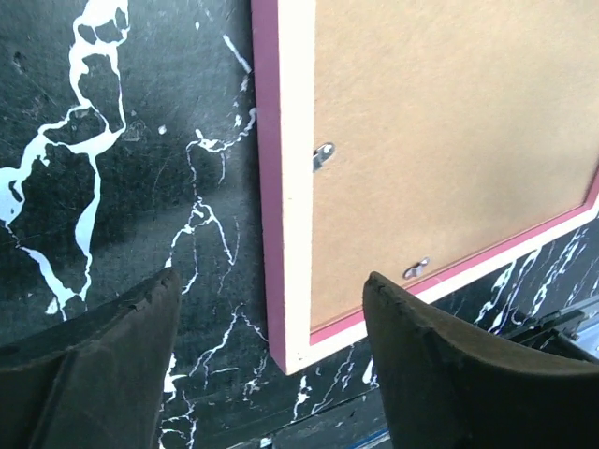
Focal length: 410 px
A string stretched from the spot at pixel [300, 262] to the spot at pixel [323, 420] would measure 18 cm.
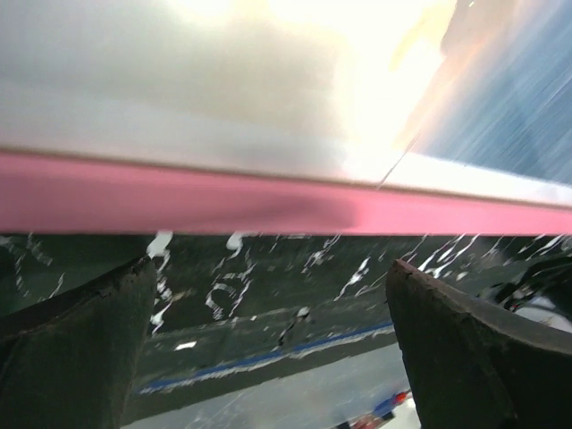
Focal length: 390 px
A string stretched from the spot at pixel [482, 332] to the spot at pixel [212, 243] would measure 11 cm.
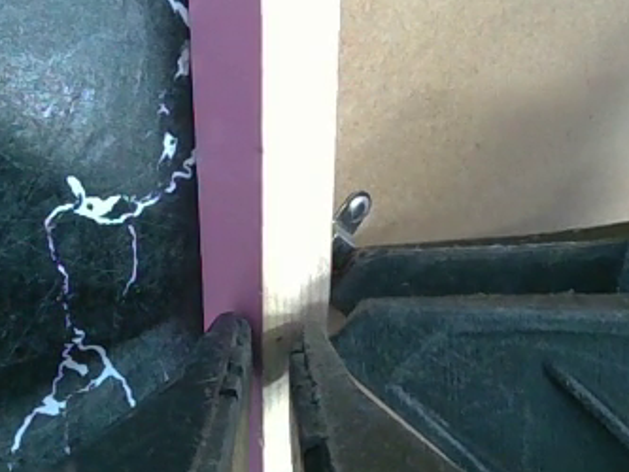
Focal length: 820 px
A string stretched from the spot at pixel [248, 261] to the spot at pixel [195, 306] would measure 2 cm.
